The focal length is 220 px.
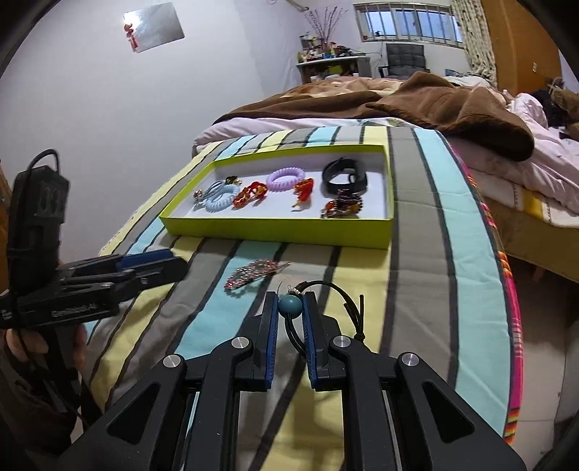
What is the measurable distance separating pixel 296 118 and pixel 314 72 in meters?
2.088

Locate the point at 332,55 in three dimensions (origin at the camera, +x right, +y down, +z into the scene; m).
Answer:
(0.512, -2.135, 1.832)

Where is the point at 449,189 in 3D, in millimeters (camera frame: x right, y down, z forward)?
(191, -64, 207)

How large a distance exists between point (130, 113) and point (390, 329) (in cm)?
156.0

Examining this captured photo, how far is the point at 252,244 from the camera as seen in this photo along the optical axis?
0.228 meters

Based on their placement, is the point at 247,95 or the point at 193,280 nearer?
the point at 193,280

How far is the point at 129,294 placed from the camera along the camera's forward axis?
0.114 m

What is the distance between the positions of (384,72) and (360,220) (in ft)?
8.493

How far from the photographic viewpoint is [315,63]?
1.907 m

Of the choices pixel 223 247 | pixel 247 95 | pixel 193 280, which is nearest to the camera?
pixel 193 280

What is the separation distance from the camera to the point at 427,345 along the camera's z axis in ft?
0.377

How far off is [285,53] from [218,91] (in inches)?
41.75

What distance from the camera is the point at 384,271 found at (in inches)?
6.58

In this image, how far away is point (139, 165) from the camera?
1.108m

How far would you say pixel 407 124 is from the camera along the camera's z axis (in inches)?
18.07

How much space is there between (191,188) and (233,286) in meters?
0.203

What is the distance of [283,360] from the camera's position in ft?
0.452

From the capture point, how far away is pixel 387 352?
0.123 m

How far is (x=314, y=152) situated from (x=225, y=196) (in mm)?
141

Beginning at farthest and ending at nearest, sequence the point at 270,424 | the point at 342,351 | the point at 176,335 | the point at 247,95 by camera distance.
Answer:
the point at 247,95, the point at 176,335, the point at 270,424, the point at 342,351

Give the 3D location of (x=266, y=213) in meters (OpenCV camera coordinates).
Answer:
(-0.025, -0.035, 0.257)

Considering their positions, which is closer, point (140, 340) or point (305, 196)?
point (140, 340)

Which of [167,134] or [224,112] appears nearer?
[167,134]
